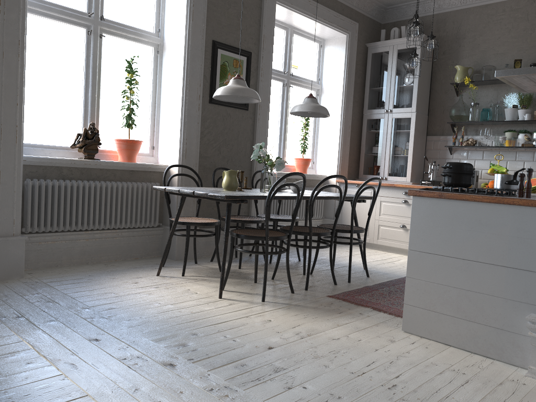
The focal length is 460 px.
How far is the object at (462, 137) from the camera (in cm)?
583.9
